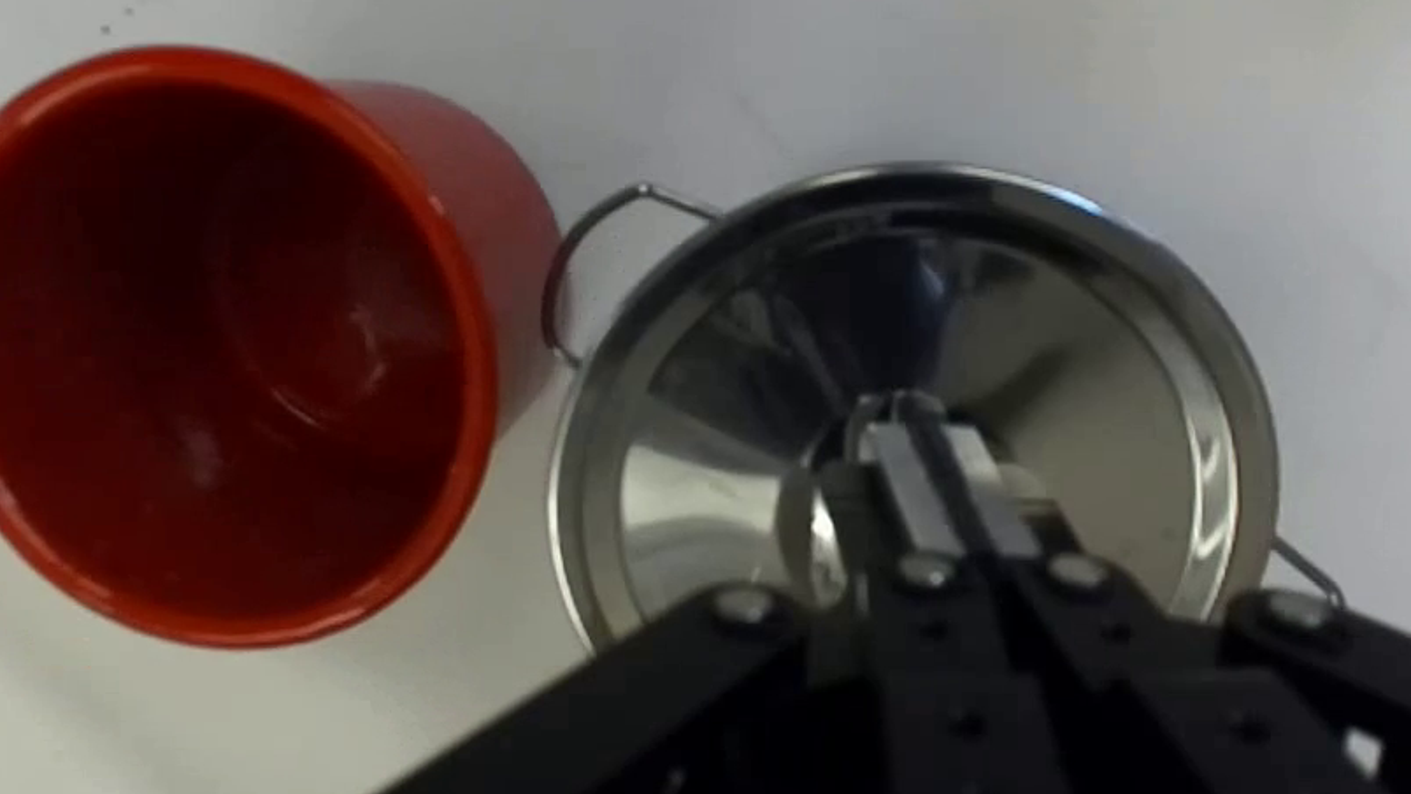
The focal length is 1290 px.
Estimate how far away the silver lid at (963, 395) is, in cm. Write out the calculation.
Actual span: about 9.6 cm
Opposite edges: (558, 416), (1261, 380)
Span in the image = sqrt((1261 - 558)^2 + (416 - 380)^2) = 704 px
Distance = focal length * actual span / span in the image = 1290 * 9.6 / 704 = 17.6 cm
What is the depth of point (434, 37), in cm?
25.4
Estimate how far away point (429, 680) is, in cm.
29.1
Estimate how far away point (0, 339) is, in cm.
20.6
